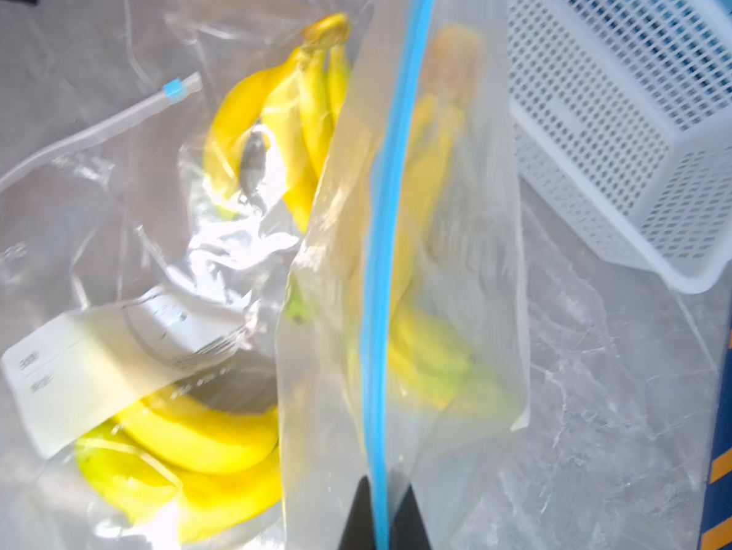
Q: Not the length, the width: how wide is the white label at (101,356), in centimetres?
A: 6.9 cm
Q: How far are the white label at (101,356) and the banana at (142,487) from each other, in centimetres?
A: 8.1 cm
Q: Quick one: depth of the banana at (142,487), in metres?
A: 0.255 m
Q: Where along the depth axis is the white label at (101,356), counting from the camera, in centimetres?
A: 26.5 cm
